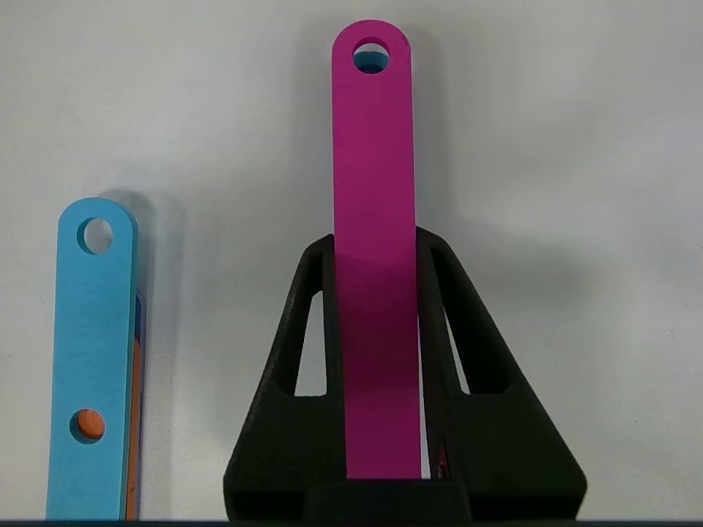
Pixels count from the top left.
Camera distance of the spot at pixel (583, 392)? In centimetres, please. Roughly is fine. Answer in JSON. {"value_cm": 13}
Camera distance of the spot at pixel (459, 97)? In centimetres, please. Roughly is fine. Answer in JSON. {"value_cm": 13}
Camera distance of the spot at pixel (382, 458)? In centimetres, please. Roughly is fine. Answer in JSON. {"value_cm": 11}
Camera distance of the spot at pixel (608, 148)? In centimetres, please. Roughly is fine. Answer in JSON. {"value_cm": 13}
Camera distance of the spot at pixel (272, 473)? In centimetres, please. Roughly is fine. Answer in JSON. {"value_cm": 7}
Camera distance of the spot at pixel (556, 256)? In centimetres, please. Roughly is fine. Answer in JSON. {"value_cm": 13}
